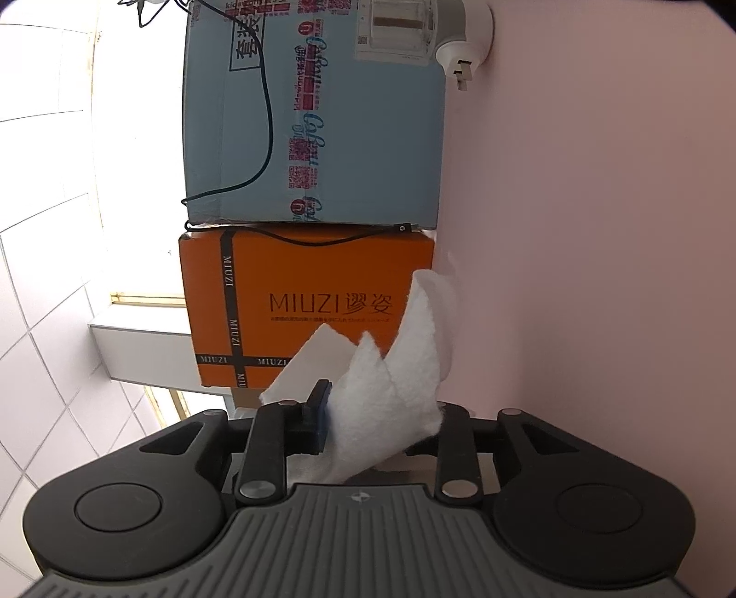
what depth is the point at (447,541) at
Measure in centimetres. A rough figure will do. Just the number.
4

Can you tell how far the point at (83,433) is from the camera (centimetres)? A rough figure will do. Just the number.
179

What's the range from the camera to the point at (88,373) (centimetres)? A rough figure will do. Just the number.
194

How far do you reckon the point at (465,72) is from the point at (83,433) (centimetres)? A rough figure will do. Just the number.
284

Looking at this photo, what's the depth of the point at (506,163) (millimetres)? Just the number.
193

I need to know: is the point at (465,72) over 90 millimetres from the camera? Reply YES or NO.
YES

